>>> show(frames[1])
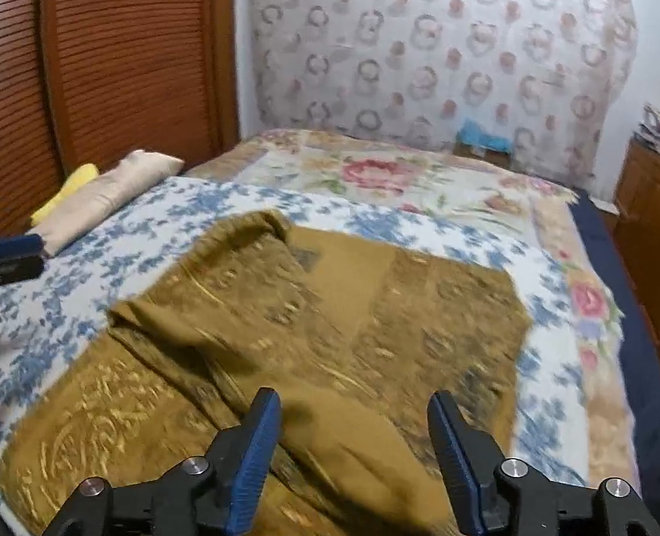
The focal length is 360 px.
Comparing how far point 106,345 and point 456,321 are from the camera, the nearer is point 106,345.
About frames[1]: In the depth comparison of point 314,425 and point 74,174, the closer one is point 314,425.
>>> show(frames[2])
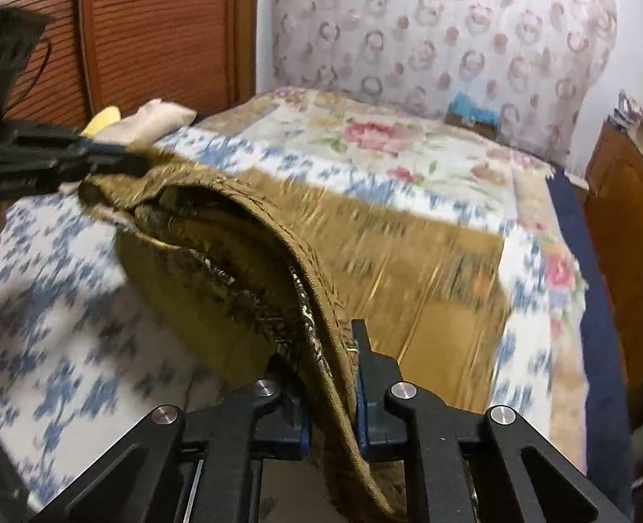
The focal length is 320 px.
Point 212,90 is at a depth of 119.2 cm.
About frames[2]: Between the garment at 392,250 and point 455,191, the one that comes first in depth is the garment at 392,250.
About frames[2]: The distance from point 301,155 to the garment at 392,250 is 23.2 cm.
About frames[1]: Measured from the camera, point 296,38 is 191.5 cm away.
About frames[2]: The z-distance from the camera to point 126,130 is 41.5 cm.
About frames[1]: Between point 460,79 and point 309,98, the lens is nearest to point 460,79.
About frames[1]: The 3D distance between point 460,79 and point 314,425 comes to 209.0 cm.
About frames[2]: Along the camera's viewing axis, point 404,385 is 7.9 cm out.
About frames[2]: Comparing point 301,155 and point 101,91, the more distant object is point 101,91.
